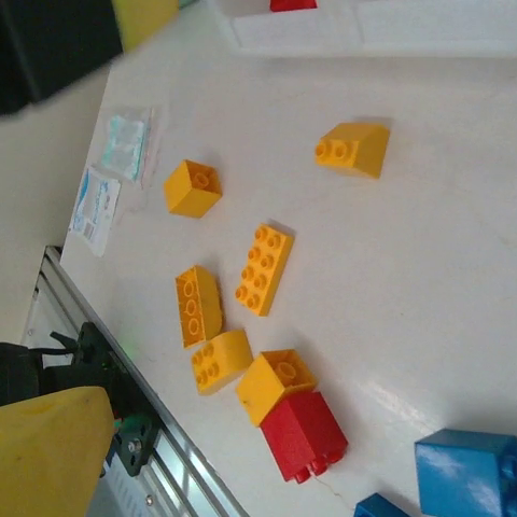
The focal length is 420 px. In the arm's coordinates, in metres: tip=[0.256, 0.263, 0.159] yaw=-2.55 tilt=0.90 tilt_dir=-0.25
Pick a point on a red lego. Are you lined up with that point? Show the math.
Red lego: pixel (304, 435)
Going straight down, the gripper lands at: (511, 364)
Offset right in the picture ≈ -0.109 m
Offset up in the picture ≈ -0.045 m
Picture right, in the arm's axes = (cos(yaw), sin(yaw)) = (cos(-2.55), sin(-2.55)) = (-0.830, -0.558)
Picture up, in the arm's axes = (-sin(yaw), cos(yaw)) = (0.558, -0.830)
Move = offset right · picture right + offset up · picture up = -0.109 · (-0.830, -0.558) + (-0.045) · (0.558, -0.830) = (0.065, 0.098) m
Goal = tip + move = (0.256, 0.263) + (0.065, 0.098) = (0.321, 0.361) m
Distance to move = √(0.065² + 0.098²) = 0.118 m
Lined up (within 0.02 m)? 0.118 ≥ 0.02, so no
